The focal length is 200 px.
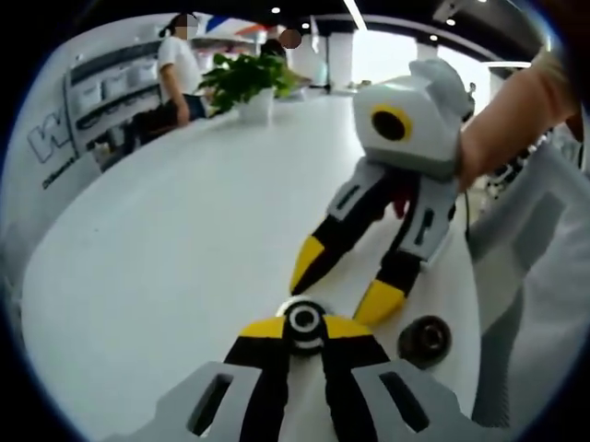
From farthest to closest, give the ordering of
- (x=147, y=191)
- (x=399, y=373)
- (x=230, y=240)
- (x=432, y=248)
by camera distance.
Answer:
(x=147, y=191), (x=230, y=240), (x=432, y=248), (x=399, y=373)

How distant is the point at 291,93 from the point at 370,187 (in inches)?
51.17

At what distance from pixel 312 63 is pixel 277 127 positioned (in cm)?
400.8

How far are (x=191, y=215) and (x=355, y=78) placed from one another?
455.1 cm

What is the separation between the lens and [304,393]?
0.097m

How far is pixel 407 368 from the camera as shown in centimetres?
4.7

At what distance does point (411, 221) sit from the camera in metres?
0.113

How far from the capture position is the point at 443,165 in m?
0.097

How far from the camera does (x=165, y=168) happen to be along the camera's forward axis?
0.408m

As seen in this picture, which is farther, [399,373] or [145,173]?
[145,173]

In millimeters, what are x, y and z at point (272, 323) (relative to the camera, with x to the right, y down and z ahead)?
(-15, 53, 96)

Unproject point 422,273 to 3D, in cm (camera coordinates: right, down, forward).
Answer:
(12.0, 4.6, 16.2)

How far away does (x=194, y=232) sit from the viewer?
219 millimetres

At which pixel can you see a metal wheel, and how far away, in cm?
(304, 321), 12.4 cm

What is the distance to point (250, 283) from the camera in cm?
16.7

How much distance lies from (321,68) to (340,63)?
2.678 m

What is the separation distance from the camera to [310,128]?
527 millimetres

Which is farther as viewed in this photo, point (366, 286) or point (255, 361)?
point (366, 286)
